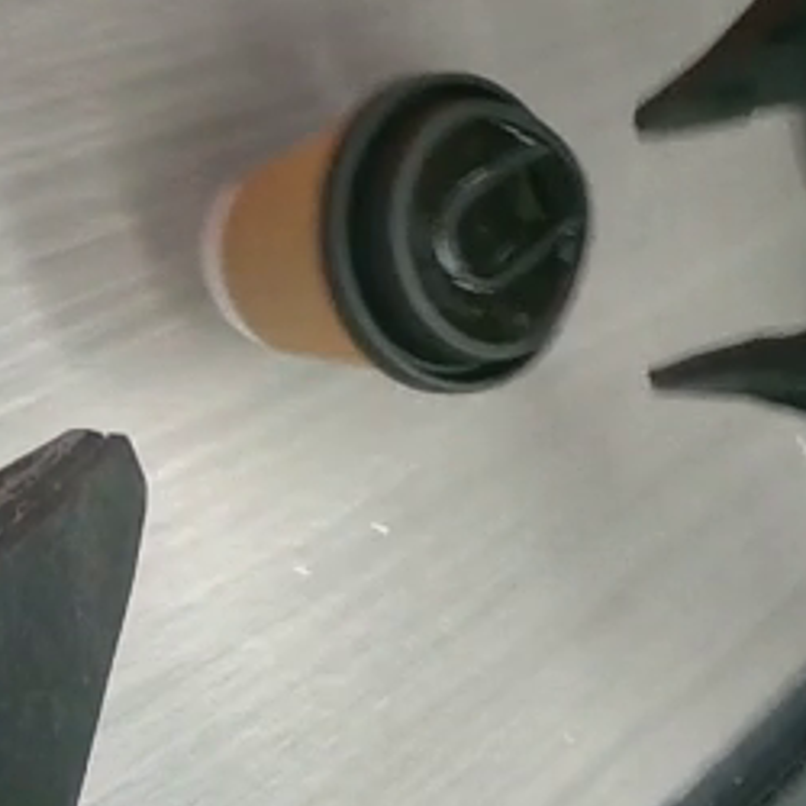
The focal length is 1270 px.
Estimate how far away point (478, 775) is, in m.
0.46
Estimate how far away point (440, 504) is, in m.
0.46
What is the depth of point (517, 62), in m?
0.50
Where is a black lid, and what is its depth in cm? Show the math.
Position in the image: (456, 220)
Edges: (457, 78), (457, 388)
Span in pixels = 388 - 78 = 310 px
Physical span ~ 8.4 cm
Distance from the camera = focal length * physical span / span in pixels = 1270 * 8.4 / 310 = 34.4 cm
